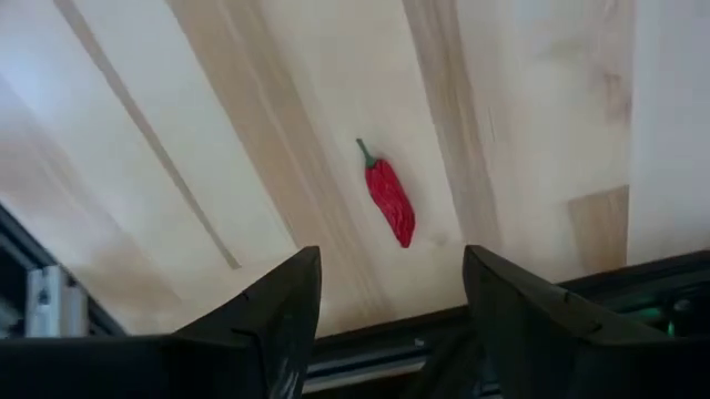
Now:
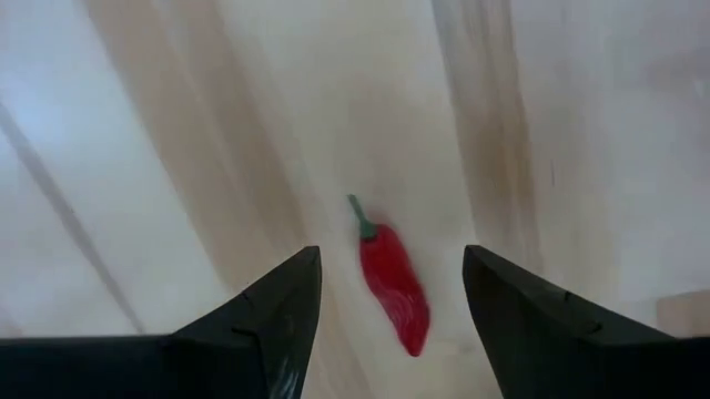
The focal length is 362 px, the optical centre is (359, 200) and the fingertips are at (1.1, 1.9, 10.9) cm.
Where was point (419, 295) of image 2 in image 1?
[407, 206]
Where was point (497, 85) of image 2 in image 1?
[449, 52]
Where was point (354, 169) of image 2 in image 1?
[359, 116]
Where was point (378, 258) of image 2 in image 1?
[378, 181]
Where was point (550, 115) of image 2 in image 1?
[487, 75]
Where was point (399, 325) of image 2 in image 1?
[395, 226]
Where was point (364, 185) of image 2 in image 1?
[366, 127]
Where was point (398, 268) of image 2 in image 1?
[392, 187]
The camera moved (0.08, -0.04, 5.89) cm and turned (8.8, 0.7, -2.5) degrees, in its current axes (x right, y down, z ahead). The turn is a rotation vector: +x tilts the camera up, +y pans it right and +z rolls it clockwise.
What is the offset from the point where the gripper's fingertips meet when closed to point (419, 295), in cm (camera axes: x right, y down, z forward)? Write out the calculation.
In image 1: (407, 206)
Lens distortion: small
With the camera's turn undone = (407, 206) rotated by (-8.8, -0.7, 2.5) degrees = (402, 264)
Parallax in y = 264 - 295 = -31 px
Pixels from centre = 264 - 200 = 64 px
Depth = (focal length * move down - pixels from centre * move ahead) / parallax = (362 * (-0.04) - 64 * 5.89) / (-31) = (-14.48 - 376.96) / (-31) = -391.44 / (-31) = 12.6 cm
Right of the camera = (x - centre x) * depth / focal length = (419 - 359) * 12.6 / 362 = 2.1 cm
Down from the camera = (y - centre y) * depth / focal length = (295 - 200) * 12.6 / 362 = 3.3 cm
From the fingertips = (right, down, depth) - fingertips = (2.1, 3.3, 12.6) - (1.1, 1.9, 10.9) = (1.0, 1.4, 1.7) cm
Between the fingers? no
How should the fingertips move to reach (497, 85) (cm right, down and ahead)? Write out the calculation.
In image 1: (449, 52)
Lens distortion: small
With the camera's turn undone = (449, 52) rotated by (-8.8, -0.7, 2.5) degrees = (445, 118)
Parallax in x = 445 - 497 = -52 px
Pixels from centre = 445 - 359 = 86 px
Depth = (focal length * move right - pixels from centre * move ahead) / parallax = (362 * 0.08 - 86 * 5.89) / (-52) = (28.96 - 506.54) / (-52) = -477.58 / (-52) = 9.2 cm
Right of the camera = (x - centre x) * depth / focal length = (497 - 359) * 9.2 / 362 = 3.5 cm
Down from the camera = (y - centre y) * depth / focal length = (85 - 200) * 9.2 / 362 = -2.9 cm
From the fingertips = (right, down, depth) - fingertips = (3.5, -2.9, 9.2) - (1.1, 1.9, 10.9) = (2.4, -4.8, -1.7) cm
Between the fingers? no
